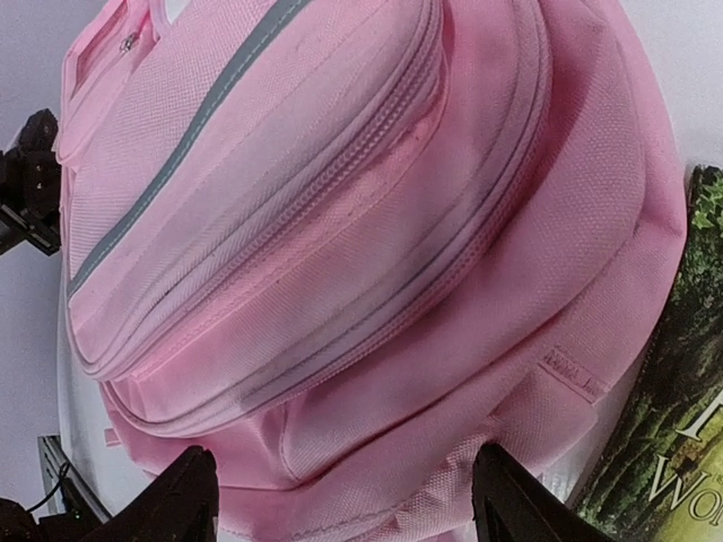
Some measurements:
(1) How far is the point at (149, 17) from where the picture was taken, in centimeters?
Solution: 17.7 cm.
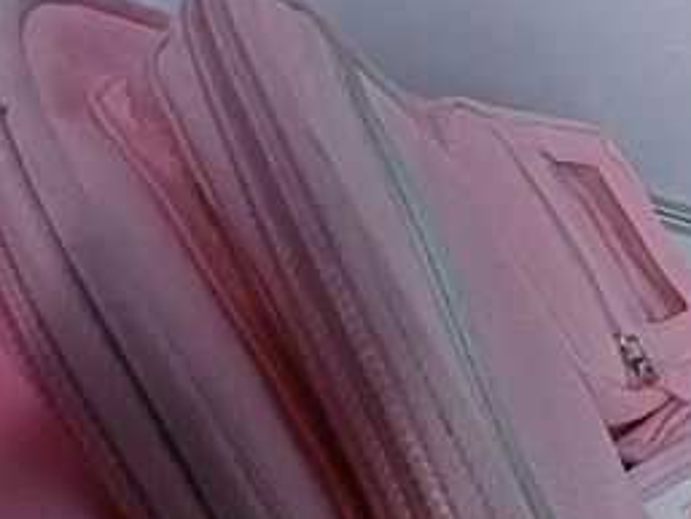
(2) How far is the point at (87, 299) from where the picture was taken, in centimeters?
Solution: 11.4 cm.
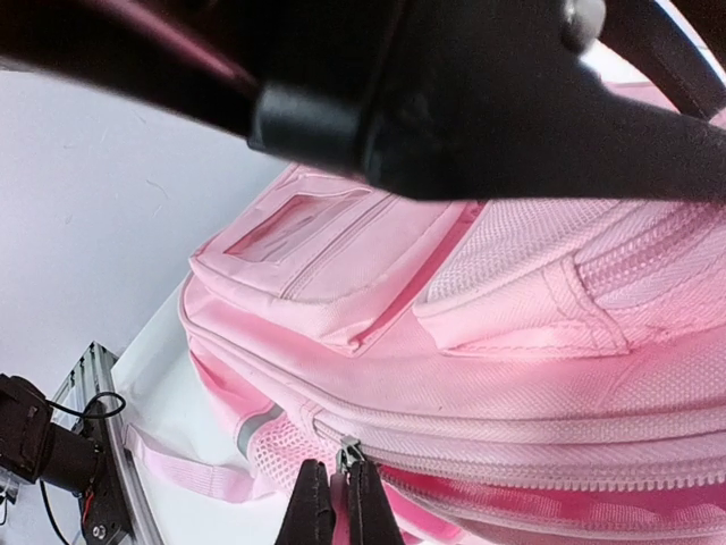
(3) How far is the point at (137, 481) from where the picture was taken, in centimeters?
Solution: 29.8 cm.
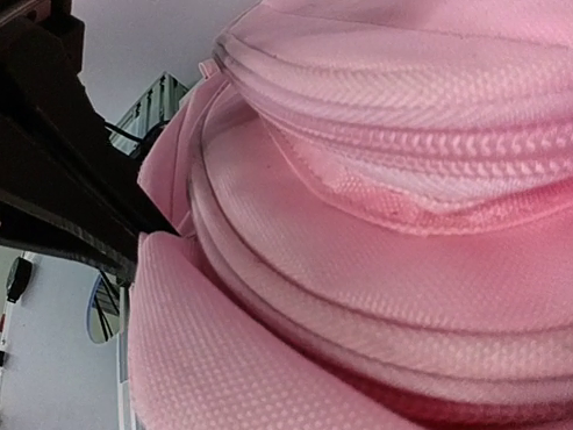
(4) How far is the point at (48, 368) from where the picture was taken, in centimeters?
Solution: 41.3 cm.
